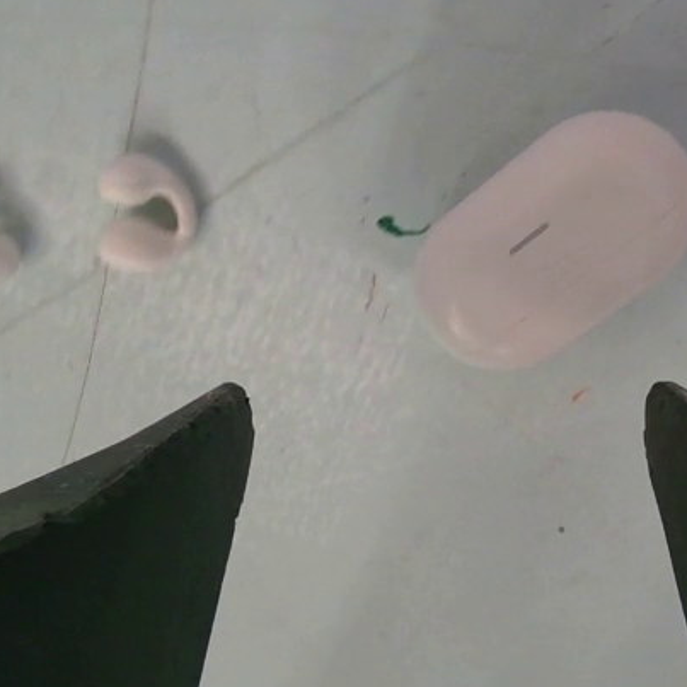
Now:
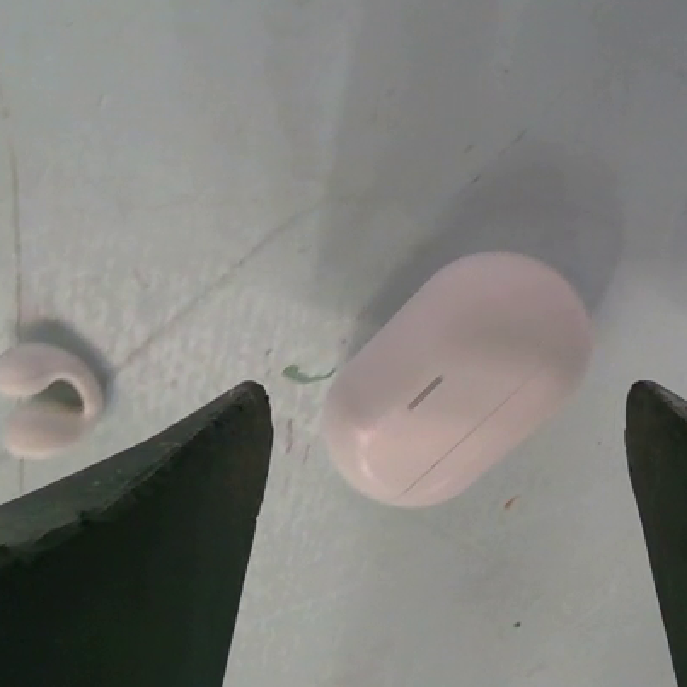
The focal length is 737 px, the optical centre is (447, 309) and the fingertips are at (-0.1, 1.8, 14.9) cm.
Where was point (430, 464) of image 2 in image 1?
[516, 320]
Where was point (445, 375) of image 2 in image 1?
[550, 225]
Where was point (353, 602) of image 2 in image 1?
[402, 480]
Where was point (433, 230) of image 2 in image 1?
[554, 89]
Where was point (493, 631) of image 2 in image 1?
[536, 533]
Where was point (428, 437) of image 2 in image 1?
[520, 290]
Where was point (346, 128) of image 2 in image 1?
out of view
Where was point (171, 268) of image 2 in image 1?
[288, 97]
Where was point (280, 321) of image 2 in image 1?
[385, 166]
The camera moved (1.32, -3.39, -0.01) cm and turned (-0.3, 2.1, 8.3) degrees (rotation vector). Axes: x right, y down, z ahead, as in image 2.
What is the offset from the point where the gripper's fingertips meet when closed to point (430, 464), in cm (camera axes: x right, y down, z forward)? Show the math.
Match in image 1: (516, 320)
Lens distortion: small
Corrected for the turn = (516, 320) rotated by (0.3, -2.1, -8.3) degrees = (490, 308)
Parallax in y = 308 - 464 = -156 px
Pixels from centre = 308 - 309 = -1 px
Depth = (focal length * move down - pixels from centre * move ahead) / parallax = (737 * (-3.39) - (-1) * (-0.01)) / (-156) = (-2498.43 - 0.01) / (-156) = -2498.44 / (-156) = 16.0 cm
Right of the camera = (x - centre x) * depth / focal length = (430 - 447) * 16.0 / 737 = -0.4 cm
Down from the camera = (y - centre y) * depth / focal length = (464 - 309) * 16.0 / 737 = 3.4 cm
From the fingertips = (right, down, depth) - fingertips = (-0.4, 3.4, 16.0) - (-0.1, 1.8, 14.9) = (-0.3, 1.6, 1.1) cm
Would the fingertips close on that exact spot? no
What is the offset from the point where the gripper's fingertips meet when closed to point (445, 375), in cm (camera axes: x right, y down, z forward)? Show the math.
Match in image 1: (550, 225)
Lens distortion: small
Corrected for the turn = (550, 225) rotated by (0.3, -2.1, -8.3) degrees = (509, 209)
Parallax in y = 209 - 375 = -166 px
Pixels from centre = 209 - 309 = -100 px
Depth = (focal length * move down - pixels from centre * move ahead) / parallax = (737 * (-3.39) - (-100) * (-0.01)) / (-166) = (-2498.43 - 1) / (-166) = -2499.43 / (-166) = 15.1 cm
Right of the camera = (x - centre x) * depth / focal length = (445 - 447) * 15.1 / 737 = 0.0 cm
Down from the camera = (y - centre y) * depth / focal length = (375 - 309) * 15.1 / 737 = 1.4 cm
From the fingertips = (right, down, depth) - fingertips = (0.0, 1.4, 15.1) - (-0.1, 1.8, 14.9) = (0.1, -0.4, 0.2) cm
Would the fingertips close on that exact spot? yes
